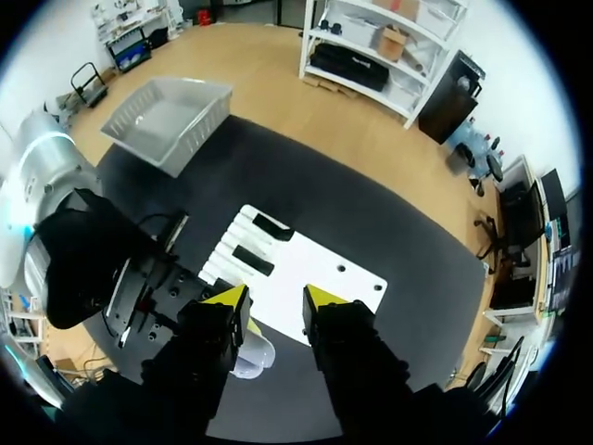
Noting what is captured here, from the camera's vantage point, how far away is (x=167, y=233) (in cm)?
11.9

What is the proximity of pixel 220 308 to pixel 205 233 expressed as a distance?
260mm

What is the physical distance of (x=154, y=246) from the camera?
0.112 meters

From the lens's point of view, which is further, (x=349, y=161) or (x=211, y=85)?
(x=349, y=161)

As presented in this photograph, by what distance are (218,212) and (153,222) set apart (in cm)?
14.2

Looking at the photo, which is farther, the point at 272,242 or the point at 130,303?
the point at 272,242

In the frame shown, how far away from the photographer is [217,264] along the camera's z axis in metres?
0.306

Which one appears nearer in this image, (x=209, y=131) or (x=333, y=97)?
(x=209, y=131)

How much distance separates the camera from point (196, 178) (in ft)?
1.187

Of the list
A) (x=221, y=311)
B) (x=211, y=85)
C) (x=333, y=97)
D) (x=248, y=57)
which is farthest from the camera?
(x=248, y=57)

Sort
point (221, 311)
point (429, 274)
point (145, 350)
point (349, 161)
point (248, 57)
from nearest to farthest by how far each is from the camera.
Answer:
point (221, 311) < point (145, 350) < point (429, 274) < point (349, 161) < point (248, 57)

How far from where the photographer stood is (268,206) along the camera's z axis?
13.78 inches

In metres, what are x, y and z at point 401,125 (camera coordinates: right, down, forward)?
(1.100, -0.850, 1.452)

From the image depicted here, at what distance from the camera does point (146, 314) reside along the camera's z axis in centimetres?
10.1

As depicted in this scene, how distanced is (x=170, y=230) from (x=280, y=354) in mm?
275

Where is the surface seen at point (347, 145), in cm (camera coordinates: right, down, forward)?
(46.8, -52.3, 131.9)

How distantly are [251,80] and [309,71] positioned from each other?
0.583 metres

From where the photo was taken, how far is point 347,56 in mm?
1285

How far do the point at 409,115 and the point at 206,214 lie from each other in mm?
1837

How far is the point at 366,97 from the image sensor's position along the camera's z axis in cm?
154.1

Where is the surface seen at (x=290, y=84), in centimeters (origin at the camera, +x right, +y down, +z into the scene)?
(6.1, -122.8, 153.4)

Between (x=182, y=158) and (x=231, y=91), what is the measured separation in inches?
7.20

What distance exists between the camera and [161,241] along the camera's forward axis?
0.116 m
